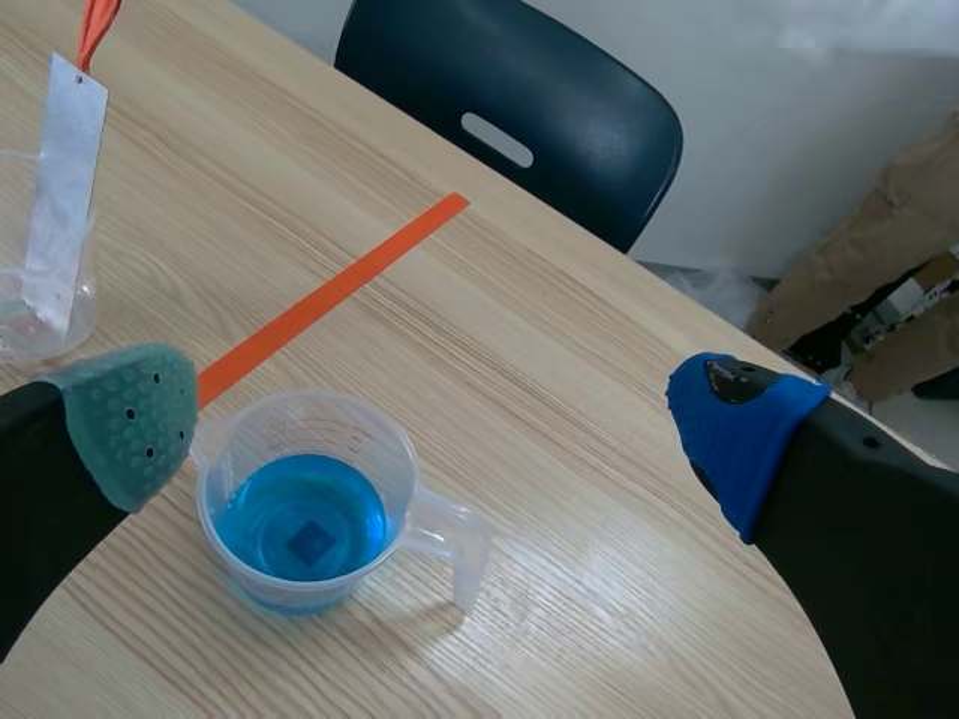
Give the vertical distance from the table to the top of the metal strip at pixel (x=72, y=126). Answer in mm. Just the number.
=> 134
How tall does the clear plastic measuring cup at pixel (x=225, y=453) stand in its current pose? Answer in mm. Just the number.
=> 85
